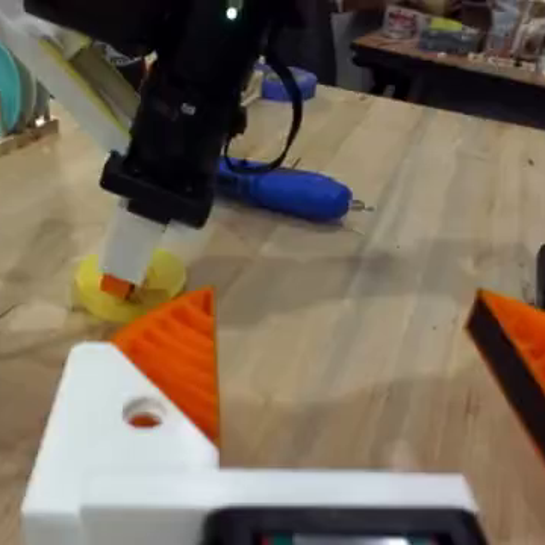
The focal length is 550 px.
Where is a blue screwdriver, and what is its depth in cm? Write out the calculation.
Position in the image: (302, 194)
Endpoints: (288, 213), (299, 169)
Apparent span = √((299 − 288)² + (213 − 169)²) = 45 px
Physical span ≈ 4.5 cm
Distance from the camera = focal length × physical span / apparent span = 550 × 4.5 / 45 = 55.0 cm
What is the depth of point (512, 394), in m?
0.176
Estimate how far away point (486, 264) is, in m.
0.520
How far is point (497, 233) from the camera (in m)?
0.566
